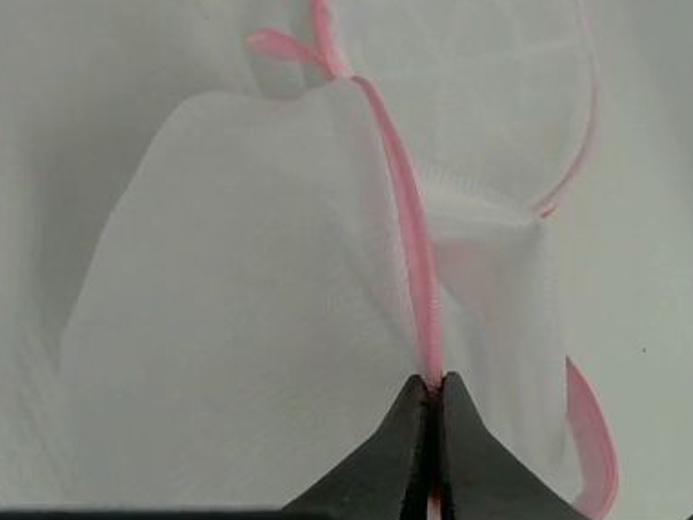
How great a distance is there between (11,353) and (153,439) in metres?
0.053

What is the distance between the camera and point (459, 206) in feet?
1.034

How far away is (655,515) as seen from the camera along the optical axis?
341 mm

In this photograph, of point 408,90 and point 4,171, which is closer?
point 4,171

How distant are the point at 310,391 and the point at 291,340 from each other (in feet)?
0.066

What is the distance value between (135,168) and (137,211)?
17 millimetres

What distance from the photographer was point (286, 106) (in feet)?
0.952

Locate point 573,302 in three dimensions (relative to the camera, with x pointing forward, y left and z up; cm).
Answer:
(34.0, -11.2, -2.1)

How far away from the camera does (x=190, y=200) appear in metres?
0.267

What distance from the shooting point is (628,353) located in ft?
1.147

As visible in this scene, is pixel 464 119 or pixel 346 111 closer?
pixel 346 111

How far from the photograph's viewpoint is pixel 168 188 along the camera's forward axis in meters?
0.267

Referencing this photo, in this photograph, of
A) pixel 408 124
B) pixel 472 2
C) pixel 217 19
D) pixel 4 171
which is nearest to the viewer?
pixel 4 171

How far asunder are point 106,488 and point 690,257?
0.313 meters

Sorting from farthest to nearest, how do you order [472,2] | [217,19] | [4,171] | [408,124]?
[472,2] → [408,124] → [217,19] → [4,171]

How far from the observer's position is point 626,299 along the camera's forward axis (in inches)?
13.97

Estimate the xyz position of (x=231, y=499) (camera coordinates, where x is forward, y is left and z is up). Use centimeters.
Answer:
(25.5, 4.0, -8.5)

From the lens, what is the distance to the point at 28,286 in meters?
0.248

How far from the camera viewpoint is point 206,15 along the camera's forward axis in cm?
28.9

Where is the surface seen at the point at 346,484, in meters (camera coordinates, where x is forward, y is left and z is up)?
(0.089, 0.000, -0.028)

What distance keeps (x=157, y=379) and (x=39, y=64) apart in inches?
4.54

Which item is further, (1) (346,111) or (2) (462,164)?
(2) (462,164)

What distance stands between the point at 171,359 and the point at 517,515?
0.199 m
